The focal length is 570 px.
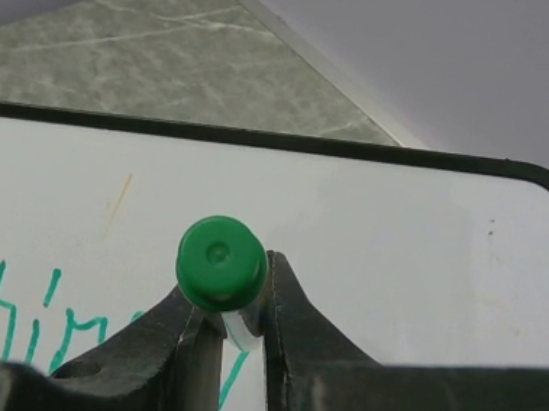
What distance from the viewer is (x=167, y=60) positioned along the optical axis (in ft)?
1.87

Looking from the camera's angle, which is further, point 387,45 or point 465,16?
point 387,45

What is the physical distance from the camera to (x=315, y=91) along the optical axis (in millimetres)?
536

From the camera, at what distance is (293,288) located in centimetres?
12.0

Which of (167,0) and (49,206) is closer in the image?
(49,206)

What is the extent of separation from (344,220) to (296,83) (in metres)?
0.36

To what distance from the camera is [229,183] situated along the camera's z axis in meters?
0.21

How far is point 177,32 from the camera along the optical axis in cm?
60.4

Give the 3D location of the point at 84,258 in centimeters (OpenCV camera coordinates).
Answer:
(-7.2, 2.0, 21.5)

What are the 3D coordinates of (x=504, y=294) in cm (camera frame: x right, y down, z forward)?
(7.8, 3.0, 19.4)

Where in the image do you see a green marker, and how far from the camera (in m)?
[220, 262], 0.095 m

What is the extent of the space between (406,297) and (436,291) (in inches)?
0.41

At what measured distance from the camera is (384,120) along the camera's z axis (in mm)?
515

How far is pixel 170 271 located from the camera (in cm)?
21.0

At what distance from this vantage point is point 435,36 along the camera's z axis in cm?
44.5

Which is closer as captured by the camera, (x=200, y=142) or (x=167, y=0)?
(x=200, y=142)

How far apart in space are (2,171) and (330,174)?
0.13 m

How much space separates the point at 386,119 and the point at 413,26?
3.46 inches
